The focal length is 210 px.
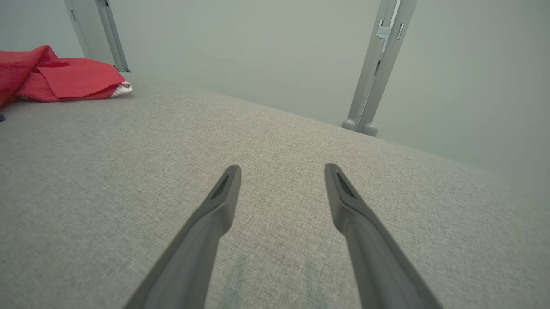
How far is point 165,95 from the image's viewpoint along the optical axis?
1.189 feet

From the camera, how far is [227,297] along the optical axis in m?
0.12

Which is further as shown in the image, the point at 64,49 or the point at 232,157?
the point at 64,49

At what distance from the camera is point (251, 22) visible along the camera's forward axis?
58.3cm

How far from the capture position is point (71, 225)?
0.503 ft

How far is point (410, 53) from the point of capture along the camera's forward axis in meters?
0.49

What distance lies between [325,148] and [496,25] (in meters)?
0.48

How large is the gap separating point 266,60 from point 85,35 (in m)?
0.64

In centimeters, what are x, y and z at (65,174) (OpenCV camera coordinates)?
(-19.9, 2.0, 19.3)

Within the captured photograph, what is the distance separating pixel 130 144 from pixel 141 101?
13.2 cm

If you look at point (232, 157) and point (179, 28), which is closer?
point (232, 157)

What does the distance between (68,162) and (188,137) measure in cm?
11.9

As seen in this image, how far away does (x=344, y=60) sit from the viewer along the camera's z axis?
54.4 centimetres

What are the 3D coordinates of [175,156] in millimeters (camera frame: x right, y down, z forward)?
(-106, 3, 225)

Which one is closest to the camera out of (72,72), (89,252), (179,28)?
(89,252)

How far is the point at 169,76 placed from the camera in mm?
795

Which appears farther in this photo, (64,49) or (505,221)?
(64,49)

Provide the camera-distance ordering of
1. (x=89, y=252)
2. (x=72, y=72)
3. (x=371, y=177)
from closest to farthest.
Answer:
(x=89, y=252) → (x=371, y=177) → (x=72, y=72)

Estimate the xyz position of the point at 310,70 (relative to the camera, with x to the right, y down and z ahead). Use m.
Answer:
(0.102, -0.233, 0.588)

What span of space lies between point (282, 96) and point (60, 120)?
1.703ft

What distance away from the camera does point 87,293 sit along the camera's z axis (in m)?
0.12

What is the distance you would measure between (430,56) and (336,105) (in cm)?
24.2

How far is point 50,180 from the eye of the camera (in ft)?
0.61
